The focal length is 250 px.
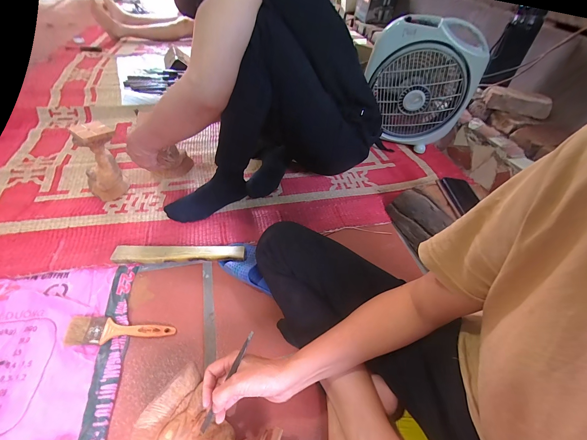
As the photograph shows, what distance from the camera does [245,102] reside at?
54.0 cm

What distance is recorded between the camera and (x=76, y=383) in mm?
419

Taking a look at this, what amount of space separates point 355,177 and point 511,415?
27.57 inches

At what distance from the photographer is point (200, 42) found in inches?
15.54

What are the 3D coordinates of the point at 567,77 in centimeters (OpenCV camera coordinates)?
(93.2, -48.5, 85.7)

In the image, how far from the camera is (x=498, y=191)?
0.240 meters

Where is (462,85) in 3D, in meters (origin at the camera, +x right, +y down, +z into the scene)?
(0.547, -0.437, 0.817)

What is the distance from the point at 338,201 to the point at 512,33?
0.904 m

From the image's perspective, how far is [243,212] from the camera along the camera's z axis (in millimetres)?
700

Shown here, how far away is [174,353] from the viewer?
46.4 centimetres

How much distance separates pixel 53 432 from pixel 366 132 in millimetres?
819

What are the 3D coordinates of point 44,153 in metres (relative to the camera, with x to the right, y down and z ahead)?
(-0.784, -0.209, 0.794)

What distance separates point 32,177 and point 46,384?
59.4 centimetres

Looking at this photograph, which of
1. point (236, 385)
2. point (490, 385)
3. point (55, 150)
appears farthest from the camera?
point (55, 150)

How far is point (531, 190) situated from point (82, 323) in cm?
66.4

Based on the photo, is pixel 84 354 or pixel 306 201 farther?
pixel 306 201

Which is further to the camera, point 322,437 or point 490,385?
point 322,437

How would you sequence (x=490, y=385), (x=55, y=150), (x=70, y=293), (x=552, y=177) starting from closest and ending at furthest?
1. (x=552, y=177)
2. (x=490, y=385)
3. (x=70, y=293)
4. (x=55, y=150)

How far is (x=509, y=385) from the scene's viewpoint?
22.5 centimetres

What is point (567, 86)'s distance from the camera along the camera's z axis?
0.872 meters

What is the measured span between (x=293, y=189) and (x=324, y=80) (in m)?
0.314

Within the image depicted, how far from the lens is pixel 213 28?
1.244 feet

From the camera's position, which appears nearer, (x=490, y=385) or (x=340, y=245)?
(x=490, y=385)
